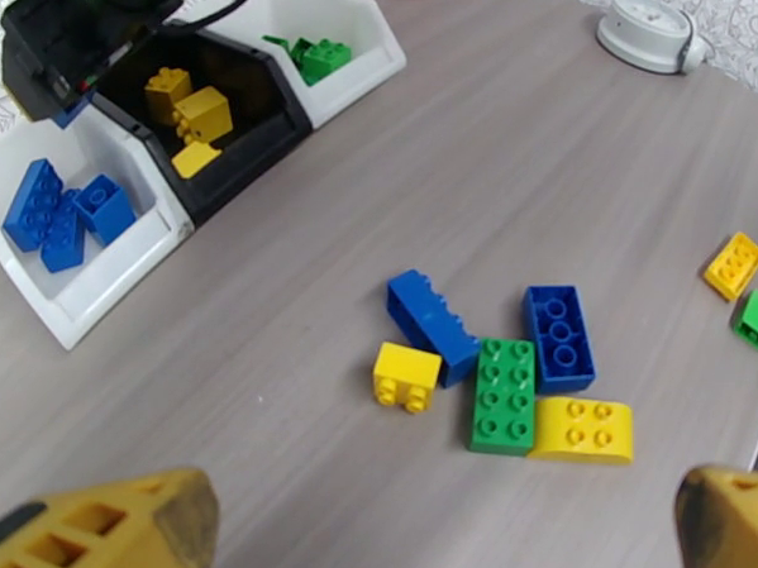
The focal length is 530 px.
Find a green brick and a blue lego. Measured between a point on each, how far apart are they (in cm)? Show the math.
Green brick: pixel (504, 390), depth ≈ 27.9 cm
Blue lego: pixel (416, 306), depth ≈ 29.4 cm
Difference across the image ≈ 6.5 cm
Depth difference = 29.4 - 27.9 = 1.5 cm
Straight-line distance = sqrt(difference across the image^2 + depth difference^2) = sqrt(6.5^2 + 1.5^2) = 6.7 cm
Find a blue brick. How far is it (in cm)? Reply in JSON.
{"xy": [29, 215], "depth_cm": 28.6}
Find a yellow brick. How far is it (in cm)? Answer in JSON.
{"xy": [575, 429], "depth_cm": 26.3}
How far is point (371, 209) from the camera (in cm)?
37.6
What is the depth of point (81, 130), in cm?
33.3
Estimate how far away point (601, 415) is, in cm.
26.8
